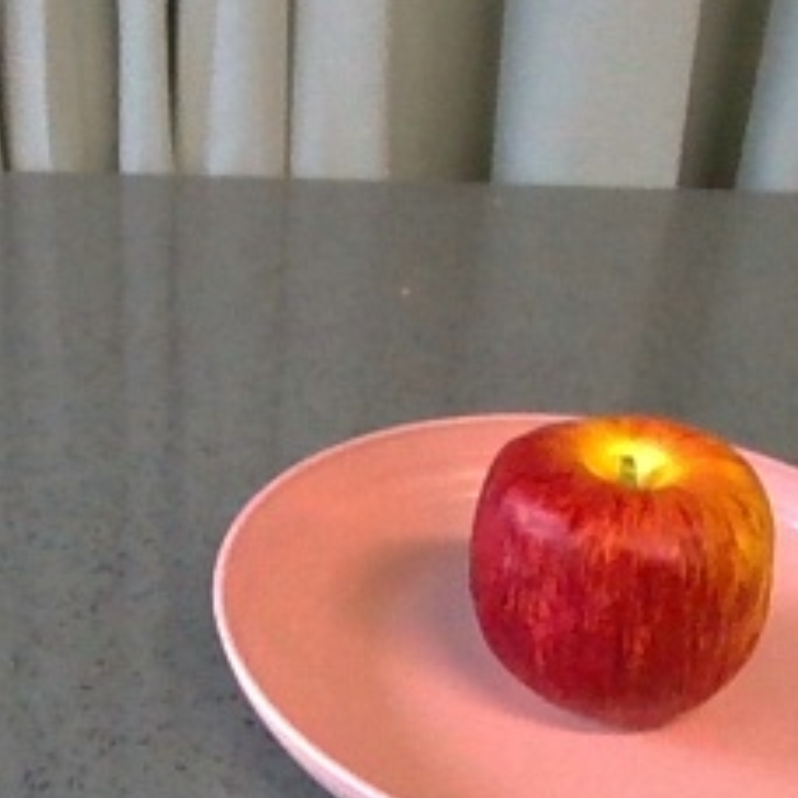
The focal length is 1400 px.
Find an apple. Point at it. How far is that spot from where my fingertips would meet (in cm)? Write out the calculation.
Where the fingertips would meet: pixel (346, 780), depth ≈ 10.2 cm
Apple: pixel (624, 526), depth ≈ 30.2 cm
Forward = object depth - fingertip depth = 30.2 - 10.2 = 20.0 cm
Right of the fingertips ≈ 7.8 cm
Down from the fingertips ≈ -1.2 cm
Total distance = sqrt(forward^2 + right^2 + down^2) = sqrt(20.0^2 + 7.8^2 + (-1.2)^2) = 21.5 cm
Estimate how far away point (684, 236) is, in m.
0.664
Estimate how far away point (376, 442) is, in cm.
41.1
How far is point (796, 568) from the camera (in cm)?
38.5
